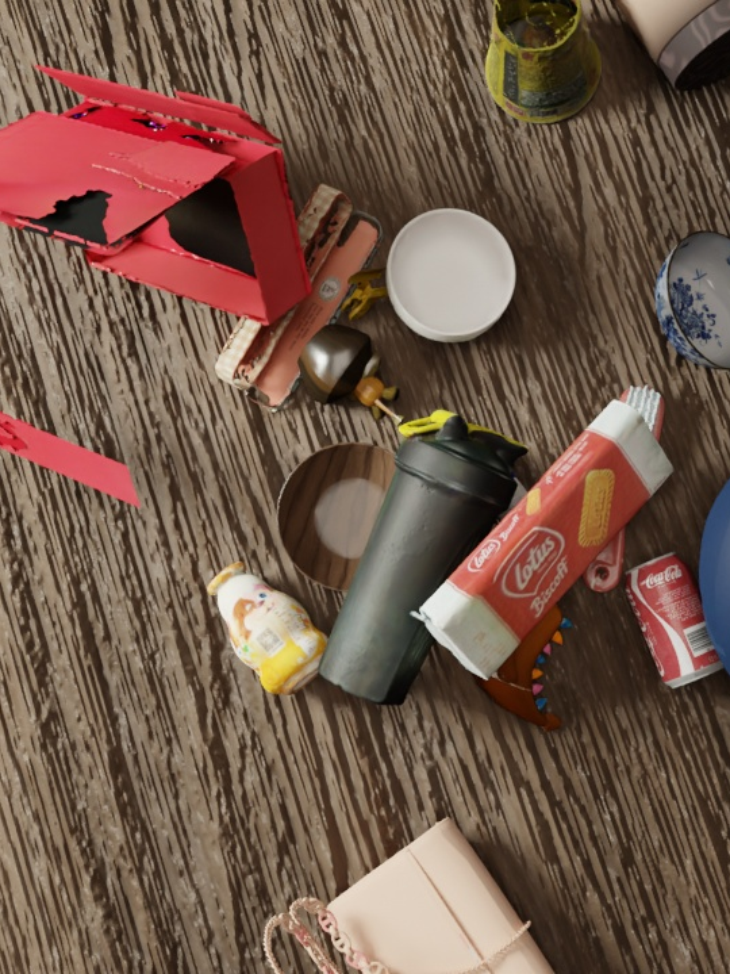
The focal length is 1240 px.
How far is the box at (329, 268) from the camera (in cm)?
102.1
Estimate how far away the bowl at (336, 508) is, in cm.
100.0
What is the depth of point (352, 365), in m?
0.978
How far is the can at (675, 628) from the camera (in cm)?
96.8
